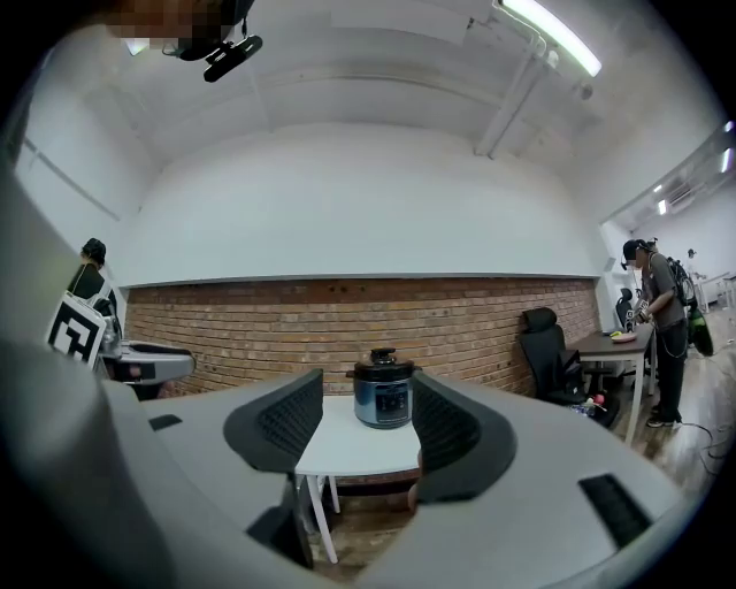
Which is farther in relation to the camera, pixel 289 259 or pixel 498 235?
pixel 498 235

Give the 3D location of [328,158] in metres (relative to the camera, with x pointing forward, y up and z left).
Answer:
(1.203, 1.062, 0.321)

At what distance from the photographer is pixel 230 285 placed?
3.363 ft

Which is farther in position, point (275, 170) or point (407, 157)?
point (407, 157)

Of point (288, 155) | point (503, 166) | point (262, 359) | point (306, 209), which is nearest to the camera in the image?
point (262, 359)

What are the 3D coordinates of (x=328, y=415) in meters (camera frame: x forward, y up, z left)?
(0.623, -0.526, 0.165)

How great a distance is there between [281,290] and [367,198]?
830 millimetres

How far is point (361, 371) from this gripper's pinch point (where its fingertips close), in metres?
0.527

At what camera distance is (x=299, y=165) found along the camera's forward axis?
1.165 metres

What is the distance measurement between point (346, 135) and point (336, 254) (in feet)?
4.249

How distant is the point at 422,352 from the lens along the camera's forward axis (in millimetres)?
990

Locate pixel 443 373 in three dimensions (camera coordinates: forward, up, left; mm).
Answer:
(961, -515, -461)

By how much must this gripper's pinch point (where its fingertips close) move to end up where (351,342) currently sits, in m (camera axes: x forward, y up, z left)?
(0.878, -0.255, 0.090)

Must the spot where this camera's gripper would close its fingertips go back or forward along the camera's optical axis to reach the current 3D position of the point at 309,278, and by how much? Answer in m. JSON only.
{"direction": "forward", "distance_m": 0.885}

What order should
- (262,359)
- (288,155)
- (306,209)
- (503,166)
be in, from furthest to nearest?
1. (503,166)
2. (288,155)
3. (306,209)
4. (262,359)

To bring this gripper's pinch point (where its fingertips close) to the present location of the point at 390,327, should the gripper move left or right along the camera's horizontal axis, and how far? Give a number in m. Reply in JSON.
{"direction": "right", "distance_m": 0.141}

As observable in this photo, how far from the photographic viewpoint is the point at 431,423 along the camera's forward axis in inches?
2.68

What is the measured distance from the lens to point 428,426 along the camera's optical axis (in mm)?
70

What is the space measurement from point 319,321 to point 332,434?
2.058ft

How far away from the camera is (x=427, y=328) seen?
1.032 meters

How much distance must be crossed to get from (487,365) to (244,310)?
5.405ft

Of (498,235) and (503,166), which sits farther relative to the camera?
(503,166)

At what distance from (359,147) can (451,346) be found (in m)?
1.713

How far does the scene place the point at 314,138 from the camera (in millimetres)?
1281

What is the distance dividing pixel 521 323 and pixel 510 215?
902mm

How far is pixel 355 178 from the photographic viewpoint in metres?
1.147

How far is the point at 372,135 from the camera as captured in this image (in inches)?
52.69
